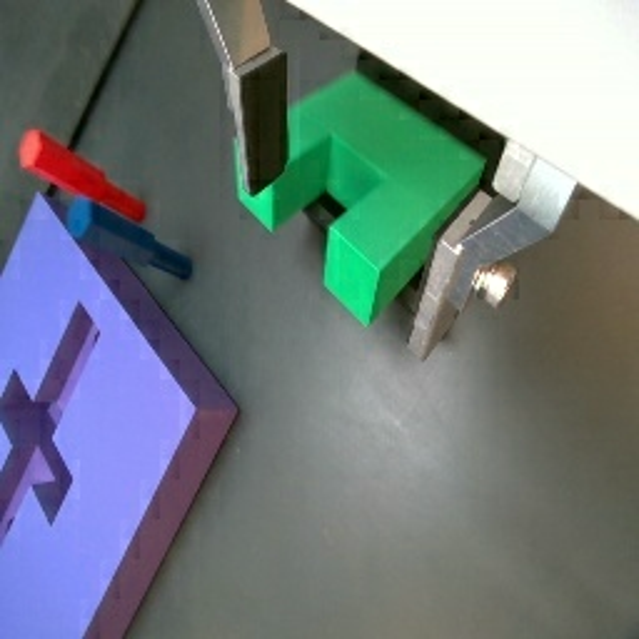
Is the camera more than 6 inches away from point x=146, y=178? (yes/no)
Yes.
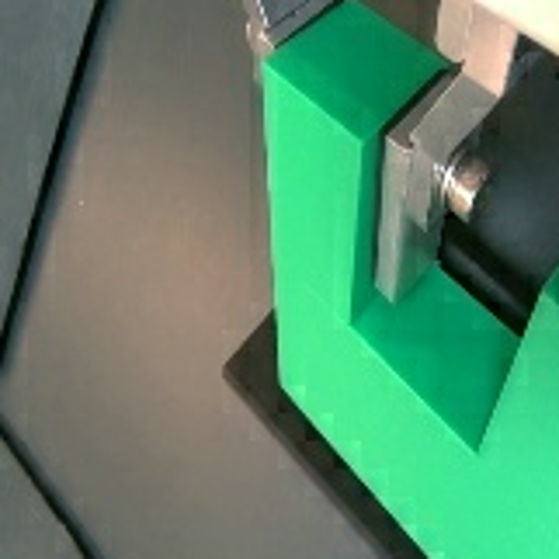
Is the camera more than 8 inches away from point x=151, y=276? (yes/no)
Yes.
